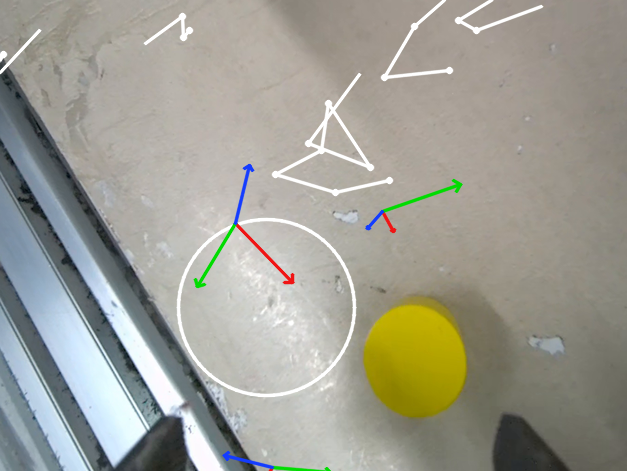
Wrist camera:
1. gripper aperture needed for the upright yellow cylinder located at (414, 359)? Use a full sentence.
Edge to edge, the upright yellow cylinder located at (414, 359) spans 30 millimeters.
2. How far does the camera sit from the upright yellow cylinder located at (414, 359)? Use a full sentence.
Relative to the camera, the upright yellow cylinder located at (414, 359) sits at a depth of 136 millimeters.
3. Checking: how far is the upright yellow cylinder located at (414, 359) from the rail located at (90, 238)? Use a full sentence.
The real-world distance between the upright yellow cylinder located at (414, 359) and the rail located at (90, 238) is approximately 150 millimeters.
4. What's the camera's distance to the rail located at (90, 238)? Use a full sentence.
Relative to the camera, the rail located at (90, 238) sits at a depth of 203 millimeters.
